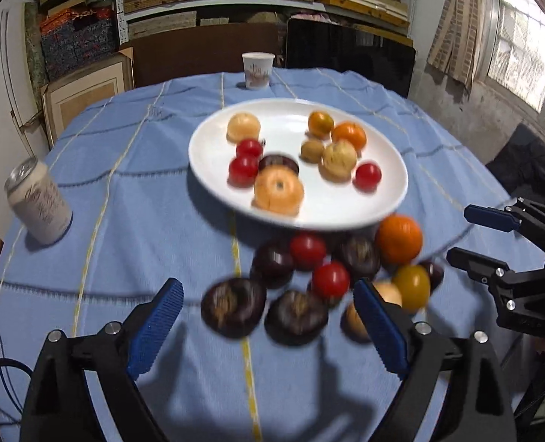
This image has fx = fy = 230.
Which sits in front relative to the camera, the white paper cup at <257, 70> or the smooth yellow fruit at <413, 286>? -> smooth yellow fruit
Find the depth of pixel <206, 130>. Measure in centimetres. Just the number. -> 26.3
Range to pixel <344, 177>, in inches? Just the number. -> 9.9
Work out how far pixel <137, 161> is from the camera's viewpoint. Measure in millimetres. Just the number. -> 268
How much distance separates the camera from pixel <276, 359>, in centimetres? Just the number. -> 13.8
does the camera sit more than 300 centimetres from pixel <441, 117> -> no
